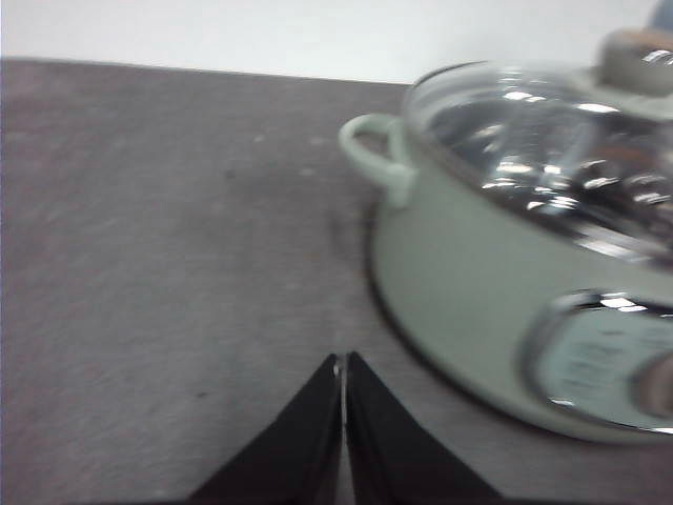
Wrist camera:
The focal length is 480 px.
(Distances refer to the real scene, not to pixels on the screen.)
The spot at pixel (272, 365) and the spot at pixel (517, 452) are 15.4 centimeters apart.
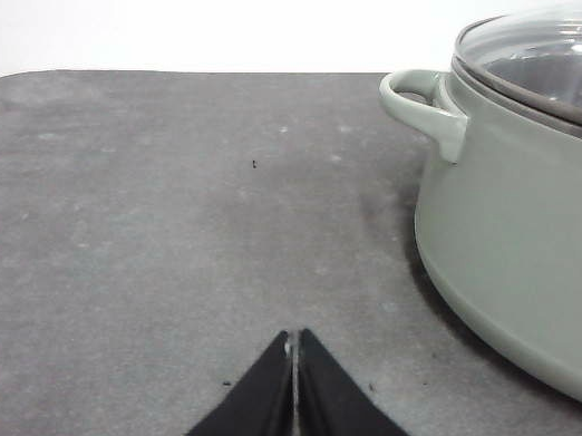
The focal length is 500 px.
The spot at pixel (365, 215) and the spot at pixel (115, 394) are 22.4 centimeters apart.
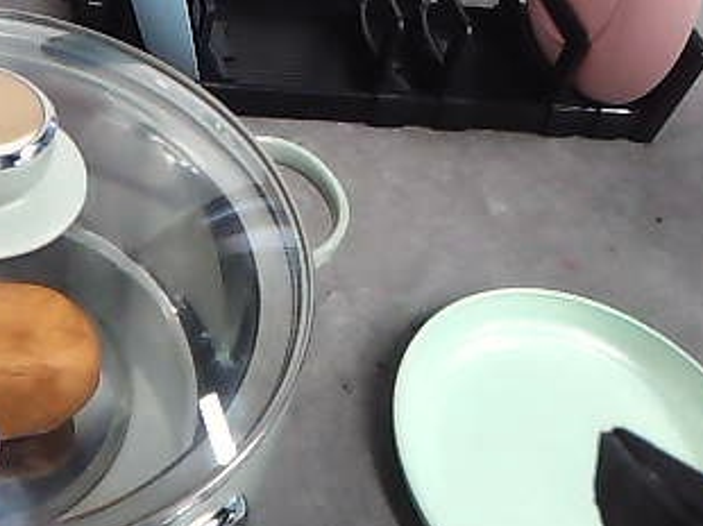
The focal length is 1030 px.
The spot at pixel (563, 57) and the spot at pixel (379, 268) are 20.7 centimeters apart.
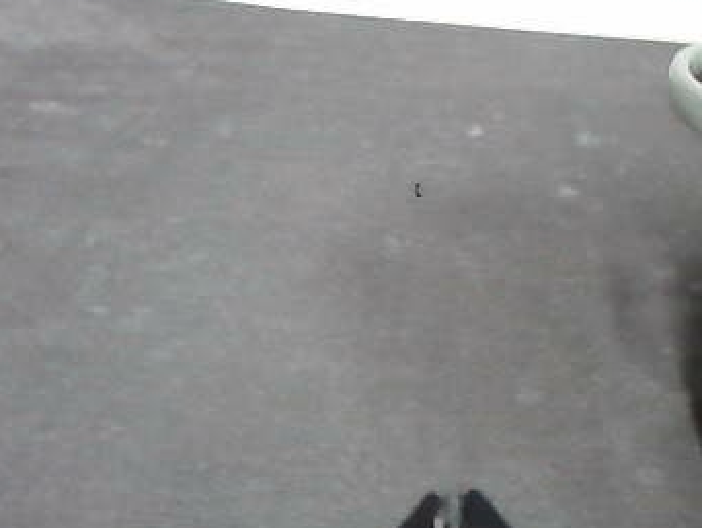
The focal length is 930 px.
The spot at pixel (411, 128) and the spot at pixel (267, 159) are 9.4 centimeters apart.
